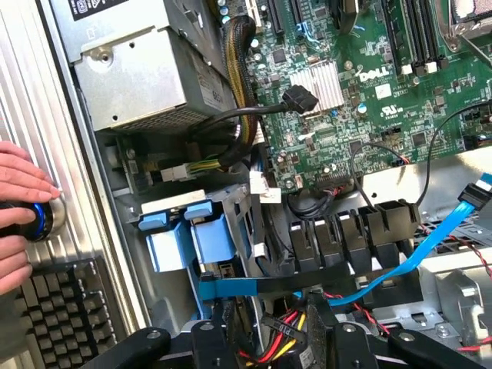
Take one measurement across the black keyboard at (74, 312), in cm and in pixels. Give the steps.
True span ~ 12.1 cm
Opposite edges: (24, 328), (114, 301)
Span in pixels = sqrt((114 - 24)**2 + (328 - 301)**2) = 94 px
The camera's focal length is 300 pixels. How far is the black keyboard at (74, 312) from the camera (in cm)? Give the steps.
Depth = focal length * true span / span in pixels = 300 * 12.1 / 94 = 38.6 cm
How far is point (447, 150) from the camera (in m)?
0.288
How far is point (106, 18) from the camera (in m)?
0.173
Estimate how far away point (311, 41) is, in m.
0.279
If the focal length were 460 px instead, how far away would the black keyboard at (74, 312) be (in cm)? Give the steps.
Depth = focal length * true span / span in pixels = 460 * 12.1 / 94 = 59.2 cm
